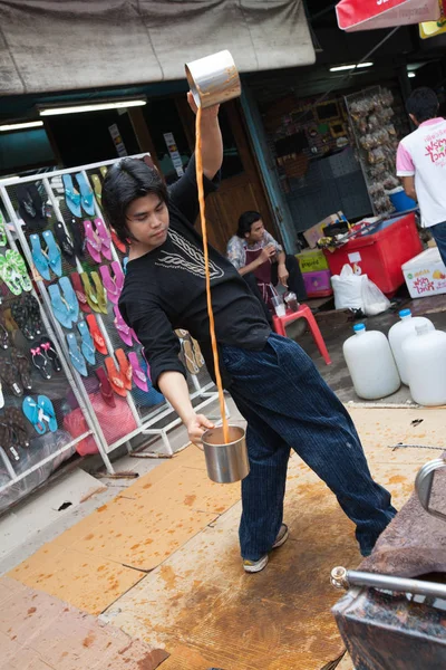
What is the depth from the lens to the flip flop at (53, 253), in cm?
428.5
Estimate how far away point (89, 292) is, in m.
4.508
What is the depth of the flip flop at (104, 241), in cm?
462.5
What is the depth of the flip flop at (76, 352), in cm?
439.5
